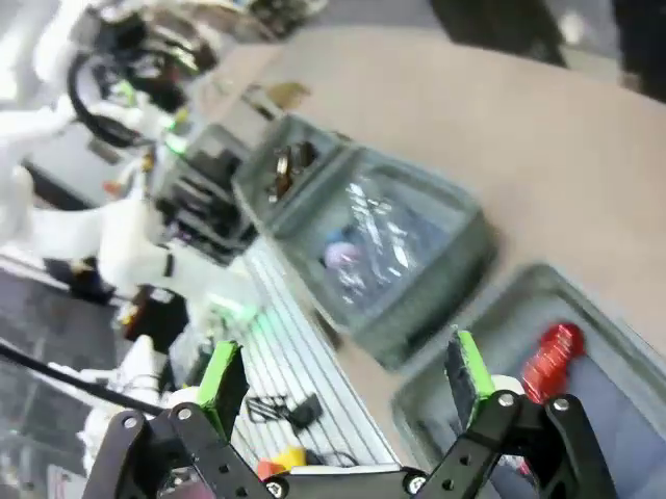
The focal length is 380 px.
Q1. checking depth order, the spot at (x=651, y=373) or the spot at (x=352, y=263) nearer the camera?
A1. The spot at (x=651, y=373)

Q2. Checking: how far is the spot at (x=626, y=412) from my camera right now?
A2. 26.3 cm

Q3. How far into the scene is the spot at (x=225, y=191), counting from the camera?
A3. 237.5 cm

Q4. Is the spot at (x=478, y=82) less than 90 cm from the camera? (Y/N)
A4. Y

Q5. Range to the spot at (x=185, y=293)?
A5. 91.5 cm

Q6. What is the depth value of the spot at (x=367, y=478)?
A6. 8.3 cm

